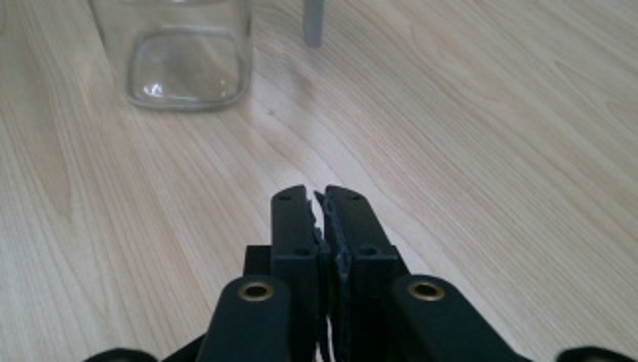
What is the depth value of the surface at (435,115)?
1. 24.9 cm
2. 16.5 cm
1
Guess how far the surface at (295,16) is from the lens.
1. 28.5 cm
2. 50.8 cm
1
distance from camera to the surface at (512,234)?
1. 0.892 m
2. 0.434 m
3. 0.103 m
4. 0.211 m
4
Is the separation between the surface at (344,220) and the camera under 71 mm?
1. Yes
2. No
2
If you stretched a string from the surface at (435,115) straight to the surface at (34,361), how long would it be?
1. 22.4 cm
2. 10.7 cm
1
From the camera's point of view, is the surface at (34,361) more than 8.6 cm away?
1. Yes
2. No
1
